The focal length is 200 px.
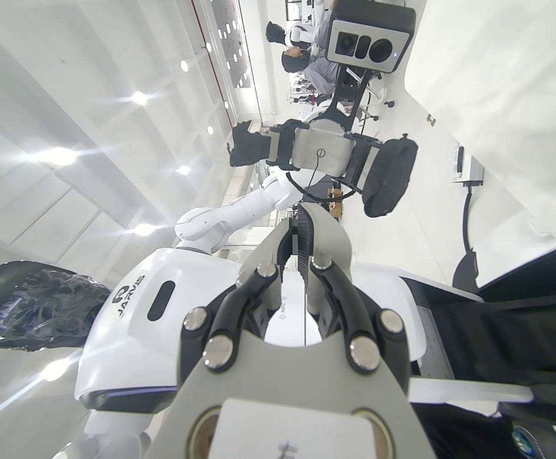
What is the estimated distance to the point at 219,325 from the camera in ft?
0.213

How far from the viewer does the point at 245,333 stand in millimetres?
65

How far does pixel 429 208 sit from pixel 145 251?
207.79 inches

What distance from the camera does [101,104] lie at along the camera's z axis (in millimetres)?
3538

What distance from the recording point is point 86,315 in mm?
428

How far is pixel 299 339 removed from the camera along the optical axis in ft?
1.075

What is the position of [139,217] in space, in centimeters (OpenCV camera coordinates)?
(-341.7, 7.8, 425.1)

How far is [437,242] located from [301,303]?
1.376 meters

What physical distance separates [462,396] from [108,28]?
20.218 feet

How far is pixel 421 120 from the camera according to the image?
1544mm

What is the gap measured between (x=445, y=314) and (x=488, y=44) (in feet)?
2.075

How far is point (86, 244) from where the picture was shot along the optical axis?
351.2 cm

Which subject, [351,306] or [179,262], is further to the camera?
[179,262]

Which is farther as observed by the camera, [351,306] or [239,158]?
[239,158]

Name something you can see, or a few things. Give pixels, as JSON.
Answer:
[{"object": "zip tie", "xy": [306, 304]}]

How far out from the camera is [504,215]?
2.911 ft

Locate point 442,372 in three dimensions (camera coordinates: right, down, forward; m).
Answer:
(0.384, 0.410, 0.503)

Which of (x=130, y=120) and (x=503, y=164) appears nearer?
(x=503, y=164)
